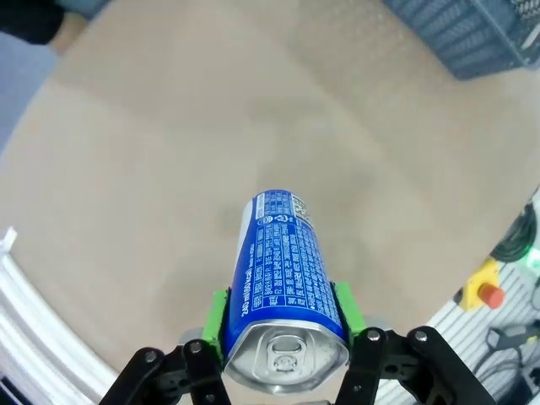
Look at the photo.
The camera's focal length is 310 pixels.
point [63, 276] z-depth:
33.8 cm
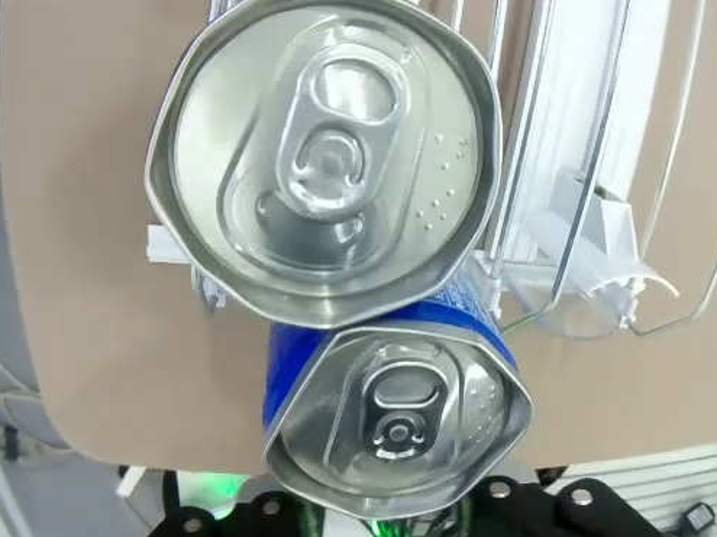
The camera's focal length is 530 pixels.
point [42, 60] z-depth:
18.1 cm
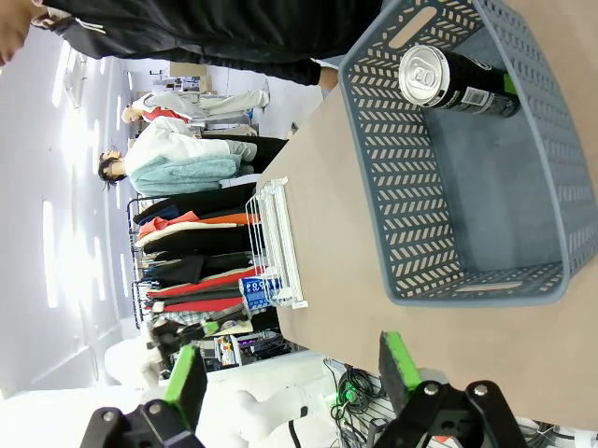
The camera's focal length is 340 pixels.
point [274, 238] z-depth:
113.8 cm
